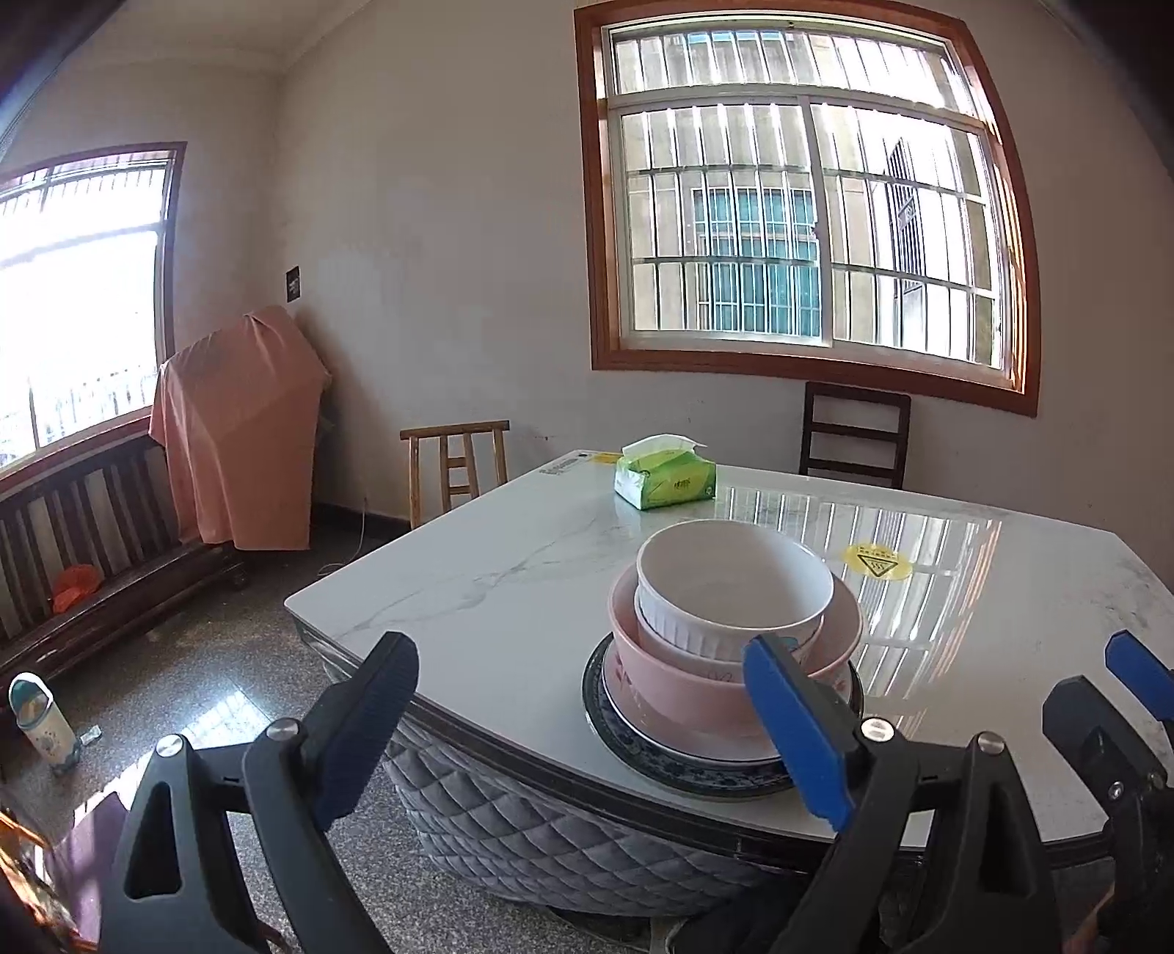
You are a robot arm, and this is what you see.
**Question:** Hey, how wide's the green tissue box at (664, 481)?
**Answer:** approximately 15.6 centimeters

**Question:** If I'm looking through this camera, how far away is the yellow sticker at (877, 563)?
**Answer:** approximately 46.5 centimeters

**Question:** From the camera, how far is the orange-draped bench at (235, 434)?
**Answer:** approximately 154.6 centimeters

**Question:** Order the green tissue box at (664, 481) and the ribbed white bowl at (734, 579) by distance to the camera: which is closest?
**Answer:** the ribbed white bowl

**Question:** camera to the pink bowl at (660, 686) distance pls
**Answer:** approximately 21.1 centimeters

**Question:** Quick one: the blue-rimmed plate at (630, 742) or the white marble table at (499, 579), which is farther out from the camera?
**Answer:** the white marble table

